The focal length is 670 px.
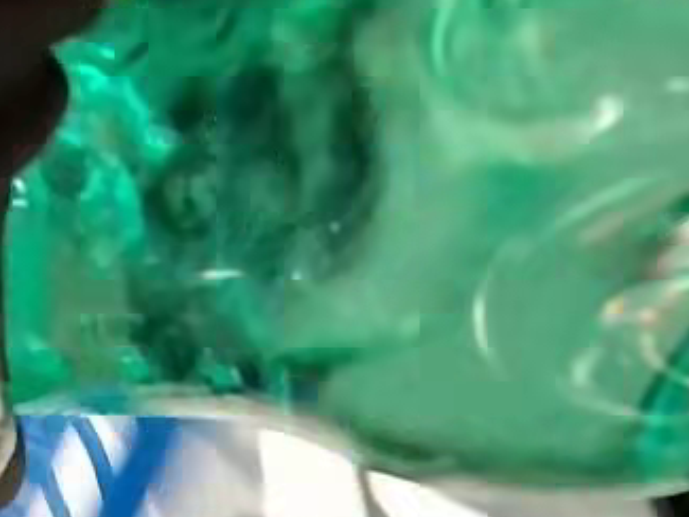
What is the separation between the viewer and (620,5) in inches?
3.49

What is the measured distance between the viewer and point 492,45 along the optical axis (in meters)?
0.09

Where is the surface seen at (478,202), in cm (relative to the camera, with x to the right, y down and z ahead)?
(1.6, -0.7, 9.0)

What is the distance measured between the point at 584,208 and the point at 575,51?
0.02 metres

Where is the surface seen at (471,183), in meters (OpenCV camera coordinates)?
(0.015, -0.009, 0.089)

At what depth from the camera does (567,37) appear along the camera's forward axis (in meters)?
0.09

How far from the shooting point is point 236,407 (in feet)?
0.32

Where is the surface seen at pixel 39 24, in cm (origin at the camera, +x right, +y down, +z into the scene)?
(-2.6, -2.0, 5.4)

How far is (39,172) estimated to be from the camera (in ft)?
0.29

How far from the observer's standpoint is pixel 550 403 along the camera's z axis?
0.324 feet

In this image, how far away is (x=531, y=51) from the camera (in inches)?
3.45

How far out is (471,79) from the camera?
8.8 centimetres

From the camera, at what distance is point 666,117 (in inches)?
3.56

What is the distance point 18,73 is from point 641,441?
9.1 centimetres

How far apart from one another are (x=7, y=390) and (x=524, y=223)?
73mm

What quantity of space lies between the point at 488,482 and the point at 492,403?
13mm
